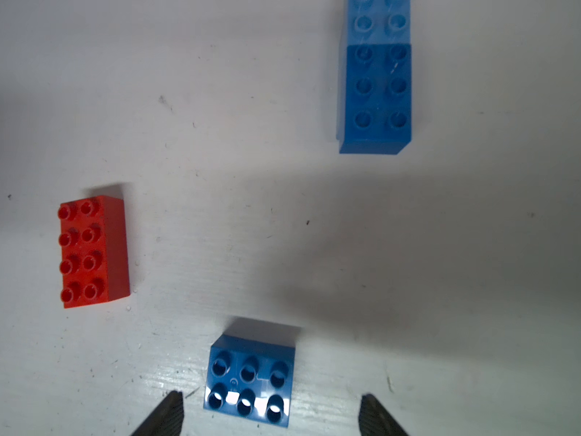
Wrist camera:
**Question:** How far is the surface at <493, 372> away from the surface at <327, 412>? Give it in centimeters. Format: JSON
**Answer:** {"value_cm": 9.6}

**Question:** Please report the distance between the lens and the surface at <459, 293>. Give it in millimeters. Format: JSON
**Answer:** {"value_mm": 146}

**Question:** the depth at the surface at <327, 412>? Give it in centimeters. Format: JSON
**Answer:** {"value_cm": 15.4}

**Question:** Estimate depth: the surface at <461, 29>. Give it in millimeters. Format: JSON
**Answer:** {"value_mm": 140}

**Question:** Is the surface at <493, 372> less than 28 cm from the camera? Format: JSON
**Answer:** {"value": true}

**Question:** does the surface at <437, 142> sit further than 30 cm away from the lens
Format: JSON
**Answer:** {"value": false}

